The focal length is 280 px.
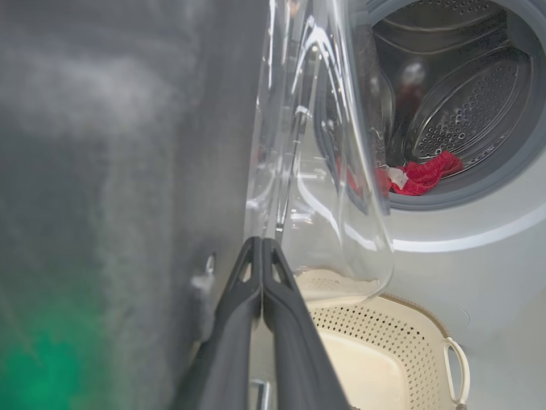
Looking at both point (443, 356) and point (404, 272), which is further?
point (404, 272)

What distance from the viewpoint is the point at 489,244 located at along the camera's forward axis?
45.2 centimetres

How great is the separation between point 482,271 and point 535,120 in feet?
0.845

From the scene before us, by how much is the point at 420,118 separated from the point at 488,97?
13.7 centimetres

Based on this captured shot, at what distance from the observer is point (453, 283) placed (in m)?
0.511

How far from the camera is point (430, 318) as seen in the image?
49.7 centimetres

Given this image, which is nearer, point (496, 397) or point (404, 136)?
point (496, 397)

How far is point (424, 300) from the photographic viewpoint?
1.806 ft

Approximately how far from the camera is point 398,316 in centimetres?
53.2

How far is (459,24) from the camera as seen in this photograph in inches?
21.59

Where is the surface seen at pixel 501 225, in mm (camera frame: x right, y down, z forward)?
(369, 33, 444)

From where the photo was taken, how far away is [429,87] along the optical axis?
2.128ft

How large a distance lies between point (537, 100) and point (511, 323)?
0.596 meters

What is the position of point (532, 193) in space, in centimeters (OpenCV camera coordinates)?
(38.8, -1.7, 41.1)

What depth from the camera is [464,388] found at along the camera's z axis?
386mm

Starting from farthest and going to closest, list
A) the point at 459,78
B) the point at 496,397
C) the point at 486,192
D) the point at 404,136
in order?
1. the point at 404,136
2. the point at 459,78
3. the point at 496,397
4. the point at 486,192

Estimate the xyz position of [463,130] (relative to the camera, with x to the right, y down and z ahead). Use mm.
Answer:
(442, -173, 650)

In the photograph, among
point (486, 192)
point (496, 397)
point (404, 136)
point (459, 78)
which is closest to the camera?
point (486, 192)

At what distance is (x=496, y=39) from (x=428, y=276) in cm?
47.5

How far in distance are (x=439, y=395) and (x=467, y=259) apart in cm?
22.9

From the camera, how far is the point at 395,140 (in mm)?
718

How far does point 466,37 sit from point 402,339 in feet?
2.025
